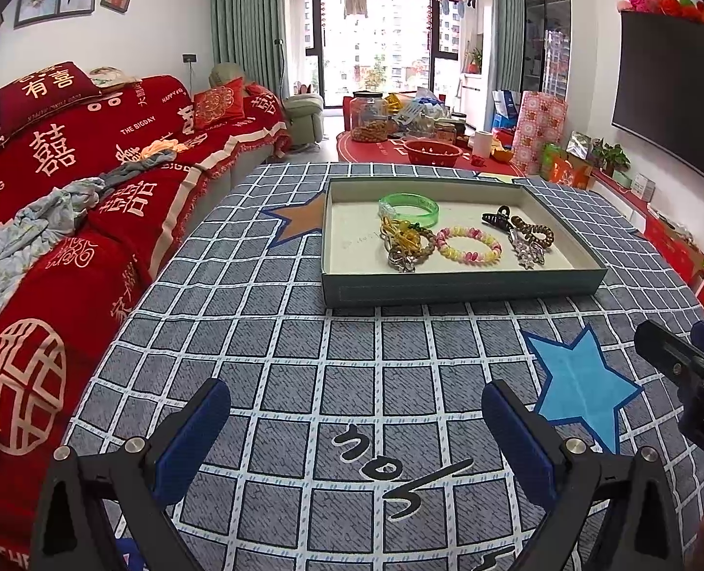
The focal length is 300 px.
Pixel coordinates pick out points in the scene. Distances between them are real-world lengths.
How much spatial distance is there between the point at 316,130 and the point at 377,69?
247.4cm

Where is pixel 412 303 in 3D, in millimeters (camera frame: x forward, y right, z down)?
(247, 50, 15)

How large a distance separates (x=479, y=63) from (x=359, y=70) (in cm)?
177.5

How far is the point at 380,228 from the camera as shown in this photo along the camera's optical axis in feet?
1.11

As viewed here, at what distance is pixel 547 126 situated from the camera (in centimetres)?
193.0

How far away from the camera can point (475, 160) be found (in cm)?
92.4

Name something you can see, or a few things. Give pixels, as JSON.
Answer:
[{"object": "red-draped sofa", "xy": [82, 148]}]

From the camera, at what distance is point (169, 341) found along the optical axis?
0.727 feet

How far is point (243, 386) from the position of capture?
0.19 meters

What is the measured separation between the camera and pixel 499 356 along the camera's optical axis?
20.4 centimetres

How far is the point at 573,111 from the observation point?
1.80 meters

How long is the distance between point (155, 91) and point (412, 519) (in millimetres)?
2299

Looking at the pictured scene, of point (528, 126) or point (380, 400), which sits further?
point (528, 126)

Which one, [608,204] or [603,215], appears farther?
[608,204]

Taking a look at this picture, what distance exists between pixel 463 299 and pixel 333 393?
135mm

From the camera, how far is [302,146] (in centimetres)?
247.6

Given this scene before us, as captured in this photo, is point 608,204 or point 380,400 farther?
point 608,204

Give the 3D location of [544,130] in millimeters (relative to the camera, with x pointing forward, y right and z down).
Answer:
(1960, 1641, -1344)
